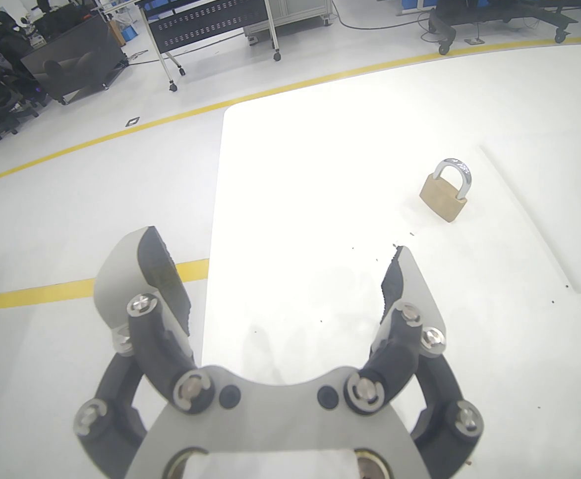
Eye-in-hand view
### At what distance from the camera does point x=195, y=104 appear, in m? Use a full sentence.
Point x=195, y=104 has a depth from the camera of 2.035 m.

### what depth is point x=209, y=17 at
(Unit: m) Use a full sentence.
Seen from the camera, point x=209, y=17 lies at a depth of 1.957 m.

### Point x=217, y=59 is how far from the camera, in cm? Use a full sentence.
The distance from the camera to point x=217, y=59 is 256.7 cm.

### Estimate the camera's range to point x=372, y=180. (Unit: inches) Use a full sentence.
The distance between the lens and point x=372, y=180 is 11.8 in.

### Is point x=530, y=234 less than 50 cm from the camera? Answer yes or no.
yes

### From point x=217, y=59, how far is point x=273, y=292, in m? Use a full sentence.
A string stretched from point x=217, y=59 to point x=273, y=292 would measure 3.240 m.

